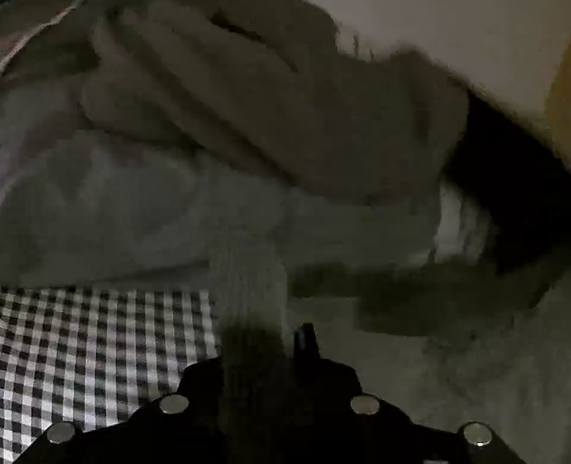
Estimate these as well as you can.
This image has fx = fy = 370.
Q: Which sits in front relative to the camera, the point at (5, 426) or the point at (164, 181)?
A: point at (5, 426)
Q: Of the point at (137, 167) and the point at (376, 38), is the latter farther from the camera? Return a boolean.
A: True
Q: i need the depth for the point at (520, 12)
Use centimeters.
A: 88.9
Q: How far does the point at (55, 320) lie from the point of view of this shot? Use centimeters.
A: 23.7
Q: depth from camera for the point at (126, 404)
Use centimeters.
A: 21.3
